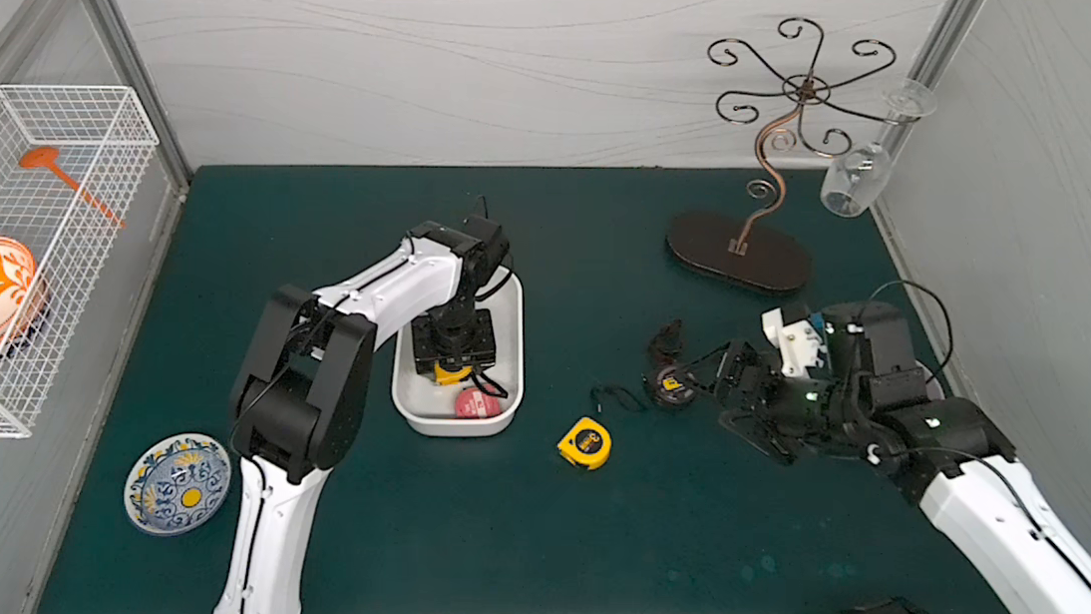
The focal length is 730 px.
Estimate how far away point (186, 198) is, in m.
1.20
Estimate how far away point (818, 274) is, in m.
1.10
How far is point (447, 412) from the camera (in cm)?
94.2
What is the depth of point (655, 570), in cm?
83.0
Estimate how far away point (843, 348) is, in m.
0.62
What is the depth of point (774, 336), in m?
0.76
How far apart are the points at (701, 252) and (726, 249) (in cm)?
4.0
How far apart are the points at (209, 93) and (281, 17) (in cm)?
18.7
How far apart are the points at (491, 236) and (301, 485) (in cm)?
36.7
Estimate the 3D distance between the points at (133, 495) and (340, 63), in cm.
64.0
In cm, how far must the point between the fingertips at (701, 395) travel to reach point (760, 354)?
10.6
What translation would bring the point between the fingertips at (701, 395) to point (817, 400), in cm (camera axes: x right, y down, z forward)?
7.0, -2.3, -12.7
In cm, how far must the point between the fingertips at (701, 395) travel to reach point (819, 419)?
15.0
